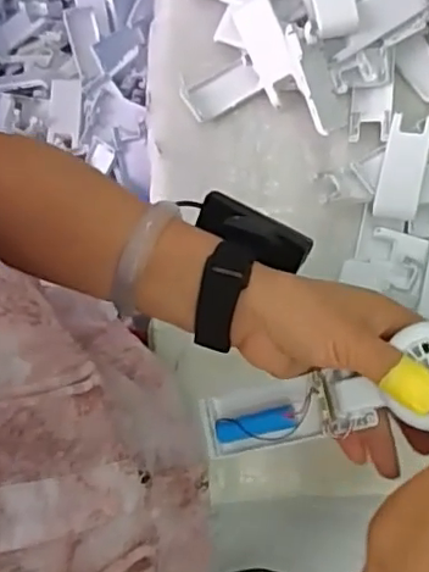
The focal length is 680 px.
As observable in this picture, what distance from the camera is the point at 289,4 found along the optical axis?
0.654 metres

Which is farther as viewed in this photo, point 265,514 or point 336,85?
point 336,85

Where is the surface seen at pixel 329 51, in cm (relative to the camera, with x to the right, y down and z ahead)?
(10.9, -22.1, 64.6)

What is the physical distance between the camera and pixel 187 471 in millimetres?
462

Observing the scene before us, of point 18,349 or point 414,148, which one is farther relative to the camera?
point 414,148

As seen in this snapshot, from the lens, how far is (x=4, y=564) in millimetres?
279

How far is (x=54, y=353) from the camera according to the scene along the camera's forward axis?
34.5cm

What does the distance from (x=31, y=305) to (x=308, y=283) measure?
0.501 ft

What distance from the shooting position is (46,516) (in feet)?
0.989

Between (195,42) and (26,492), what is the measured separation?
496 mm

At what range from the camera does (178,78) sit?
656 mm

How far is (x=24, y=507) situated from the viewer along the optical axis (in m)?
0.293

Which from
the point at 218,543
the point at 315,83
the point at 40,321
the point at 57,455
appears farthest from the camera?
the point at 315,83

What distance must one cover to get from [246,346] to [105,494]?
0.373ft

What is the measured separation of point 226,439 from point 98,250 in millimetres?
140

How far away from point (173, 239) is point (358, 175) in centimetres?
29.1

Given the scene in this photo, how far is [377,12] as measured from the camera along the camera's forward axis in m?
0.633

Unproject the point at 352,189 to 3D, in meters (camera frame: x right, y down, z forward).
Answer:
(0.127, -0.088, 0.624)

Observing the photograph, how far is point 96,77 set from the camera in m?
0.837

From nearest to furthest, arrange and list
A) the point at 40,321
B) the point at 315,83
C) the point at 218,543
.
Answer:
the point at 40,321, the point at 218,543, the point at 315,83

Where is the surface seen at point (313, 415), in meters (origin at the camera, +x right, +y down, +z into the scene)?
(0.060, 0.078, 0.408)

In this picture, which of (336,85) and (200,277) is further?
(336,85)

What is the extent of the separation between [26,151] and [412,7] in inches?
16.34
